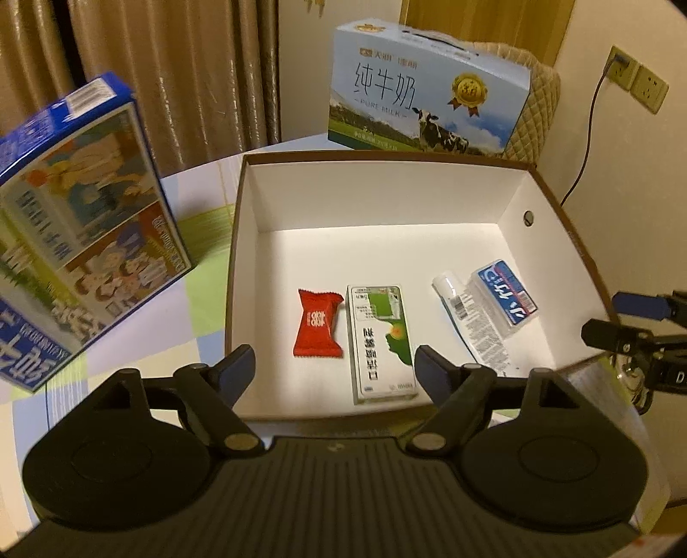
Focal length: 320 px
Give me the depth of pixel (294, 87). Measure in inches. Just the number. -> 39.9
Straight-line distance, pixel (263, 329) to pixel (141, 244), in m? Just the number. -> 0.150
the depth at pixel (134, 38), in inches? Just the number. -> 29.8
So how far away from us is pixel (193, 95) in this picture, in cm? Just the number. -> 110.2
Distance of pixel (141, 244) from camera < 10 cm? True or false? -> false
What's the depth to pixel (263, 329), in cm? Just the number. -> 31.6
